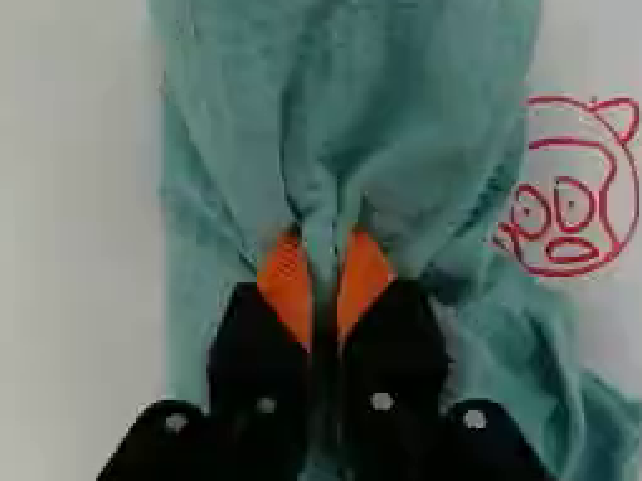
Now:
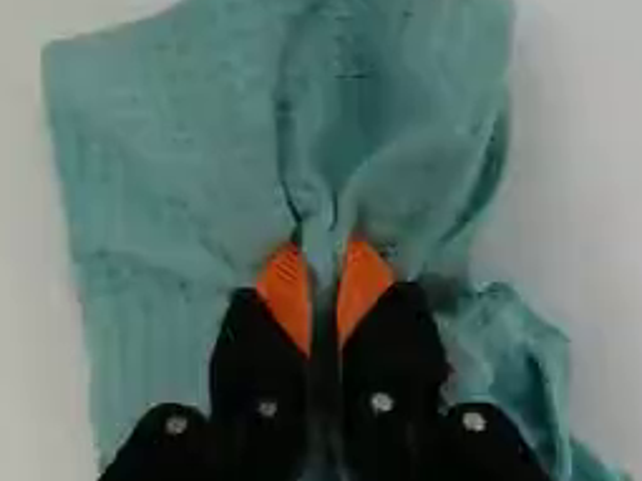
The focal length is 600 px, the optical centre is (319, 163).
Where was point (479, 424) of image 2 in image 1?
on the gripper
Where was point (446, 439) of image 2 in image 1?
on the gripper
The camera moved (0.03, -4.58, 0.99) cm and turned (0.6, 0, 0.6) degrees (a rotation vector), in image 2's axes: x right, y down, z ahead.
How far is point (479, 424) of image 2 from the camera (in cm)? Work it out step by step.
In image 1: it moves with the camera, so can't triangulate
Depth ≈ 12.0 cm
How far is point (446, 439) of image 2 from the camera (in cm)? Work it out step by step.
In image 1: it moves with the camera, so can't triangulate
Depth ≈ 11.6 cm
